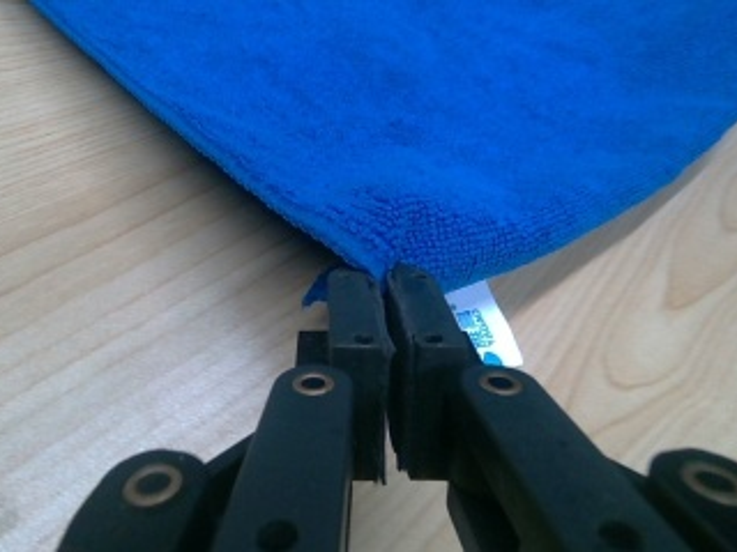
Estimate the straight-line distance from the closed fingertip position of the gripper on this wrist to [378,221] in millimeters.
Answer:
27

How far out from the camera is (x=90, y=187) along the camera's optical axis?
5.55 inches

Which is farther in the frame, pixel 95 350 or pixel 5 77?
pixel 5 77

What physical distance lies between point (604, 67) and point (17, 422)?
25.8 cm

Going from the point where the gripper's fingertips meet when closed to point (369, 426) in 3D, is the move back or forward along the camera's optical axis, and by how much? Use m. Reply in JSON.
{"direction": "back", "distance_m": 0.034}

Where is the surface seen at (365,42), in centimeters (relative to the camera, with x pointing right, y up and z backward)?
(-0.2, 9.2, -19.7)

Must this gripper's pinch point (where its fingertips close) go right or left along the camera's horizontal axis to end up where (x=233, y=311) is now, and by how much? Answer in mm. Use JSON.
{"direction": "left", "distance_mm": 37}

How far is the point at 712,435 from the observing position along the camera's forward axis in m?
0.15

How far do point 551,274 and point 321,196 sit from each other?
0.08 meters

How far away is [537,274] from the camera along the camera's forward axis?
6.67 inches

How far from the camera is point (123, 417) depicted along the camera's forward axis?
0.11 m

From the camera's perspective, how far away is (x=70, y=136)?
0.486ft

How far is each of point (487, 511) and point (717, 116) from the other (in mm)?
225

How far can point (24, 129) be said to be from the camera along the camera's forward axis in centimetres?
14.5

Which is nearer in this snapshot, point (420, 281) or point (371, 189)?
point (420, 281)

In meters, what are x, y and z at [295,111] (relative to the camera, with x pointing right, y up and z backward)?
(-0.025, 0.056, -0.168)

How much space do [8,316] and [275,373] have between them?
0.07 metres

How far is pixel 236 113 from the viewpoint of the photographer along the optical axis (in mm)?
159

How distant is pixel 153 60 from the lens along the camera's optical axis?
163 millimetres

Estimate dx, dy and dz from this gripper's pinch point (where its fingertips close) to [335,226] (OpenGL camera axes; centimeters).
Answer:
(-0.8, 2.0, -1.1)

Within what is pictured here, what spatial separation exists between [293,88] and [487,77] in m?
0.09

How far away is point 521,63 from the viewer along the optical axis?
0.22 meters

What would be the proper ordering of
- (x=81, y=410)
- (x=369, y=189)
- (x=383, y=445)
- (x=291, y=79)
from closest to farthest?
(x=383, y=445), (x=81, y=410), (x=369, y=189), (x=291, y=79)

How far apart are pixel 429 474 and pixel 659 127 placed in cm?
19.5

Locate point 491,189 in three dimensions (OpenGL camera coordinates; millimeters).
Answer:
(40, 29, -169)

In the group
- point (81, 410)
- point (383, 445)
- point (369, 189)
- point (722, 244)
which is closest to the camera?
point (383, 445)

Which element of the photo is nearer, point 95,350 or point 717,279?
point 95,350
